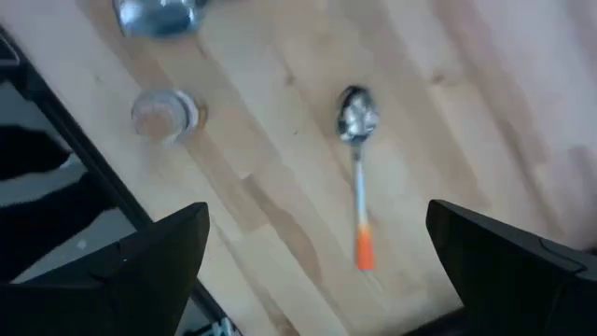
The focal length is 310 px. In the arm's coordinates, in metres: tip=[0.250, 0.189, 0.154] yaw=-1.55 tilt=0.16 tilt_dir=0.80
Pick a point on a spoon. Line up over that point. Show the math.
Spoon: pixel (357, 116)
Going straight down, the gripper lands at: (330, 141)
Error right in the image ≈ 0.022 m
Error up in the image ≈ 0.022 m
Image right, in the arm's axes = (cos(yaw), sin(yaw)) = (cos(-1.55), sin(-1.55)) = (0.021, -1.000)
Image up, in the arm's axes = (-sin(yaw), cos(yaw)) = (1.000, 0.021)
Move = error right * image right + error up * image up = 0.022 * (0.021, -1.000) + 0.022 * (1.000, 0.021) = (0.022, -0.022) m
Goal = tip + move = (0.250, 0.189) + (0.022, -0.022) = (0.272, 0.167) m
Length of the move = sqrt(0.022^2 + (-0.022)^2) = 0.031 m
Lined up already (within 0.02 m)? 0.031 >= 0.02, so no
